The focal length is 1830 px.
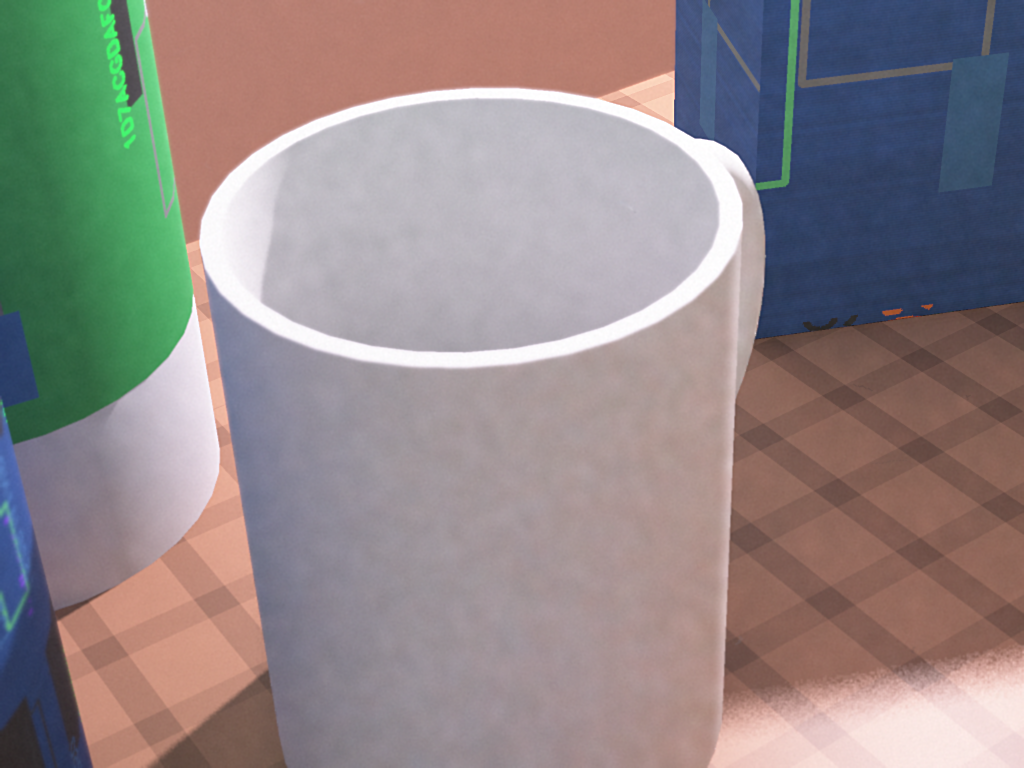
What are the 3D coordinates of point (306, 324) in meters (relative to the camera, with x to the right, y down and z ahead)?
(-0.034, -0.010, 0.303)

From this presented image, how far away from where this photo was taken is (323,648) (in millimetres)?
275

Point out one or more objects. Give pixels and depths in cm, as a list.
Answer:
- mug [489,477]: 24.5 cm

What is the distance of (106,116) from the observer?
0.310 meters

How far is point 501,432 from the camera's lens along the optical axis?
24.1cm

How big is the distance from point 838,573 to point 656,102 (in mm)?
198

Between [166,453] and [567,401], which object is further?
[166,453]

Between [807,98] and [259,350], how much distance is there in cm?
17.1

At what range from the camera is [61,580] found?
34.5cm

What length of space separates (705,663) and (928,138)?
0.149 metres

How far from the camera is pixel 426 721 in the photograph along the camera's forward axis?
0.897ft

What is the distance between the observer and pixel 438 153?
30.1 cm

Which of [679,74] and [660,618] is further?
[679,74]

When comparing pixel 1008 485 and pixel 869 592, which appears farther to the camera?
pixel 1008 485

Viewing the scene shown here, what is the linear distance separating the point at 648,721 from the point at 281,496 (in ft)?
0.226

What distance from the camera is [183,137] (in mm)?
2389

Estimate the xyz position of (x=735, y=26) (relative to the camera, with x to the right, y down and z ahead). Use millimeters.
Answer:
(47, -76, 386)

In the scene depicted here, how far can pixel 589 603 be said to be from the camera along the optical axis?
0.861 ft
